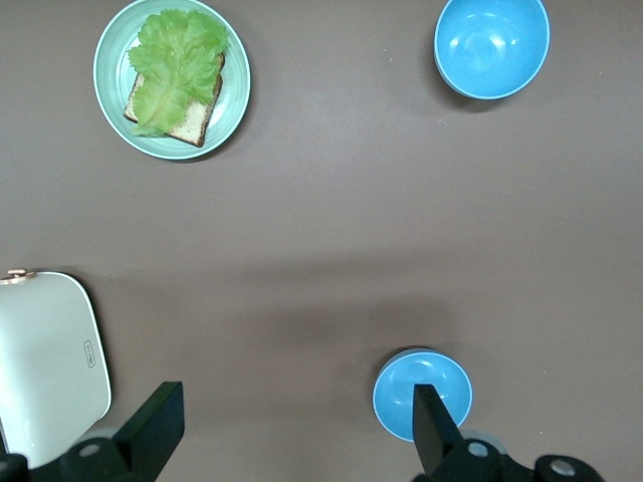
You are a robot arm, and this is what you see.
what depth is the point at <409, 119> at 51.1 cm.
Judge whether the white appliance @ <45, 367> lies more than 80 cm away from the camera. nope
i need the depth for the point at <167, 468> Around 60.3 cm.
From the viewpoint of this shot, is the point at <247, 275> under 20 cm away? nope
